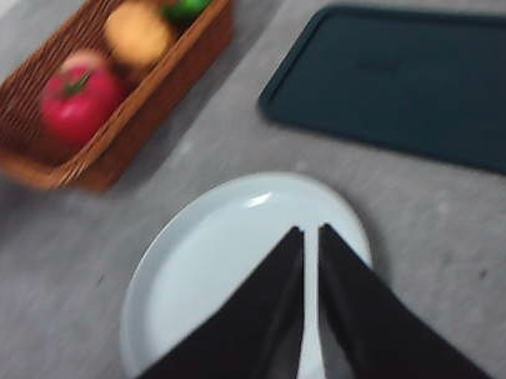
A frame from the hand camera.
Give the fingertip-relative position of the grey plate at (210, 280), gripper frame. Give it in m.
0.074 m to the left / 0.201 m down / 0.243 m forward

